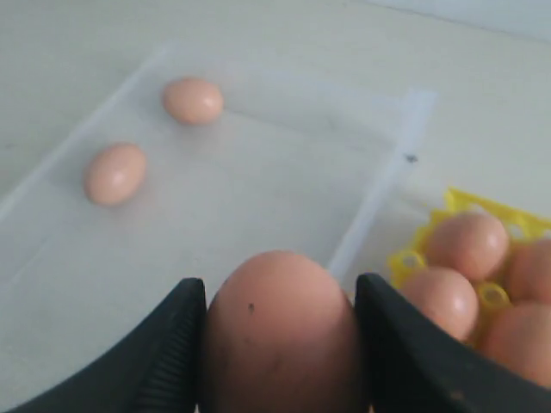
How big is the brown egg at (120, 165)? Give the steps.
Physical size: about 5.4 cm
Endpoints: (96, 202), (134, 145)
Apparent size = sqrt((134 - 96)^2 + (202 - 145)^2) = 69 px
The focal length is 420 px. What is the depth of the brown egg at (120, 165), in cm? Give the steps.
Depth = focal length * physical size / apparent size = 420 * 5.4 / 69 = 32.9 cm
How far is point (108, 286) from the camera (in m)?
0.322
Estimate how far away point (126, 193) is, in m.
0.340
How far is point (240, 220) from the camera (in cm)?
34.1
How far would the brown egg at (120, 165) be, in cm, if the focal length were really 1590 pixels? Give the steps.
Depth = focal length * physical size / apparent size = 1590 * 5.4 / 69 = 124.4 cm
